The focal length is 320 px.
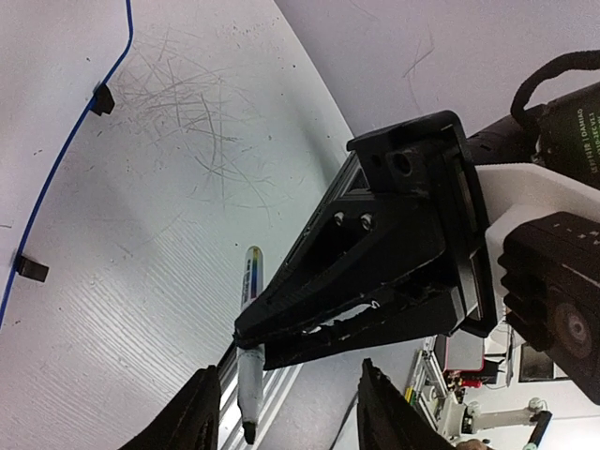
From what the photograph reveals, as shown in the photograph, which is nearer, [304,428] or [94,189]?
[94,189]

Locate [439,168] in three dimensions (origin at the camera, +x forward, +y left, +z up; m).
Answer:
(0.097, -0.049, 0.017)

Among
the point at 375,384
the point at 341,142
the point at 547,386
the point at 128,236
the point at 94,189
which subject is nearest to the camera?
the point at 375,384

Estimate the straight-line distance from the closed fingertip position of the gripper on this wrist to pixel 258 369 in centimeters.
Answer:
1.2

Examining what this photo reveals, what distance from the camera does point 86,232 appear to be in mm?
239

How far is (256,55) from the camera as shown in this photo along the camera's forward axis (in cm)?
44.3

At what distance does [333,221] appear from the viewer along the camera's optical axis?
5.42 inches

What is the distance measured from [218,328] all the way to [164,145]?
20.4 centimetres

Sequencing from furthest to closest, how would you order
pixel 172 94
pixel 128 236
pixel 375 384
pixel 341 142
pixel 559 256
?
pixel 341 142
pixel 172 94
pixel 128 236
pixel 375 384
pixel 559 256

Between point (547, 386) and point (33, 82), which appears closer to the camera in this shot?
point (33, 82)

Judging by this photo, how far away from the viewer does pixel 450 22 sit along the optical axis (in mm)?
430

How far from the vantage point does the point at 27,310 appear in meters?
0.187

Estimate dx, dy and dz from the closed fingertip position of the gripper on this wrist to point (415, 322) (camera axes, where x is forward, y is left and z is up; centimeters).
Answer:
(1.1, -4.4, 1.5)

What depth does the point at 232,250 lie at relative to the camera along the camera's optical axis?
36.2 centimetres

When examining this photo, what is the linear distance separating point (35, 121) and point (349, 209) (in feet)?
0.677

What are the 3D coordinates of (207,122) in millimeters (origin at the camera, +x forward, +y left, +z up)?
(359, 100, 115)

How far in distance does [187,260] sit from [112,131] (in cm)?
15.1

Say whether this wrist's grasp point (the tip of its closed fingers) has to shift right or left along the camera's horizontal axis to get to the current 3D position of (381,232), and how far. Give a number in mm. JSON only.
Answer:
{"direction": "right", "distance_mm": 28}

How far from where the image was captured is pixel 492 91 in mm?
471

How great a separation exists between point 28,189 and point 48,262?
68 mm

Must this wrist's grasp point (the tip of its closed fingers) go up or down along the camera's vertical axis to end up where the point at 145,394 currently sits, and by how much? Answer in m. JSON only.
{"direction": "down", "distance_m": 0.114}

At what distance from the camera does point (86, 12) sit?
16.4cm

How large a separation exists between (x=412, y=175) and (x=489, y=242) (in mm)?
34

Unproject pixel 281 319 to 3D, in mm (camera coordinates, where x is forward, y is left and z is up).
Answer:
(102, 3, -33)

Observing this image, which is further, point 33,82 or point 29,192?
point 29,192

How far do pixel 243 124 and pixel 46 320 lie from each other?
321mm

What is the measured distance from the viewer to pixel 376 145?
0.403 ft
